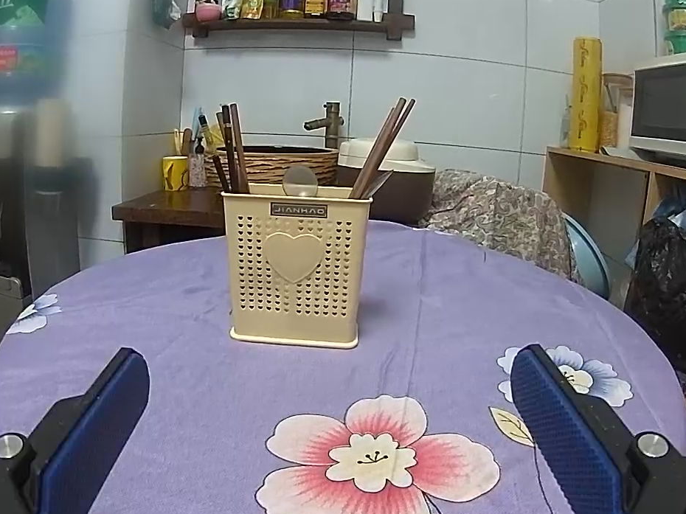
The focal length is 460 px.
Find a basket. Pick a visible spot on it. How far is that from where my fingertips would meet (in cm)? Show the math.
Where the fingertips would meet: pixel (333, 346), depth ≈ 12.9 cm
Basket: pixel (297, 252), depth ≈ 43.9 cm
Forward = object depth - fingertip depth = 43.9 - 12.9 = 31.0 cm
Right of the fingertips ≈ -3.2 cm
Down from the fingertips ≈ -0.6 cm
Total distance = √(forward² + right² + down²) = √(31.0² + (-3.2)² + (-0.6)²) = 31.2 cm
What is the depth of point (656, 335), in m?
0.67
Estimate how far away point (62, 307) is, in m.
0.48
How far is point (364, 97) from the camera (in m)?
1.46
